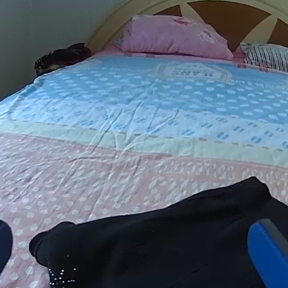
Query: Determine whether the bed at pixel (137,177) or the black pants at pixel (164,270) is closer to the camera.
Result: Pretty sure it's the black pants.
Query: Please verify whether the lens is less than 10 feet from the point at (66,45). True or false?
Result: True.
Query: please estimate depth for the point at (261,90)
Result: That's 3.2 feet.
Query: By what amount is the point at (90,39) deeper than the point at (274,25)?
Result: The point at (90,39) is farther by 0.9 feet.
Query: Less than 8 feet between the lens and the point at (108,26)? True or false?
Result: True.
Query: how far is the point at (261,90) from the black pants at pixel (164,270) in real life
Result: Close to 3.0 feet.
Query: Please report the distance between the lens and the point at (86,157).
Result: The depth is 1.6 feet.
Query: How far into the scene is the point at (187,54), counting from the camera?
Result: It's about 4.8 feet away.
